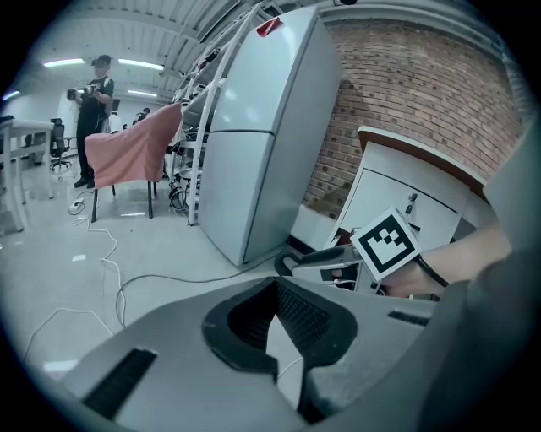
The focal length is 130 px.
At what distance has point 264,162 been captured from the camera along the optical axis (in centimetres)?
46.2

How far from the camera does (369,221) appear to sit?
12.24 inches

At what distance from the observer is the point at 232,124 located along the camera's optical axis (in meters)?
0.53

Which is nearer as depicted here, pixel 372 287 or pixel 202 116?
pixel 372 287

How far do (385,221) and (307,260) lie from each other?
0.512ft

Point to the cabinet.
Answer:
(397,190)

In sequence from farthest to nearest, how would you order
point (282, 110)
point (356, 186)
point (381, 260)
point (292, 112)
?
point (292, 112) > point (282, 110) > point (356, 186) > point (381, 260)

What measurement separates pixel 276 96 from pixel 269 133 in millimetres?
151

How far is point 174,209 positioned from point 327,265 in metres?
1.32

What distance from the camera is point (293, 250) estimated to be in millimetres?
1031

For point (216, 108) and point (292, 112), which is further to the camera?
point (216, 108)

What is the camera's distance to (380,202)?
285 millimetres

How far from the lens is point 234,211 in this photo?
58.1 centimetres

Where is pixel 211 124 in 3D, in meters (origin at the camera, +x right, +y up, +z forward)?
(-0.369, 0.557, 0.648)

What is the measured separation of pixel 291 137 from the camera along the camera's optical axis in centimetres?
51.6

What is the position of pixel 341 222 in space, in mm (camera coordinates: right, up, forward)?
(215, -24, 367)

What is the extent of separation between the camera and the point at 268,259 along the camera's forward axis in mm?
831

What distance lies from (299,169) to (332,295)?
71.5cm

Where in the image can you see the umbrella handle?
(284, 263)
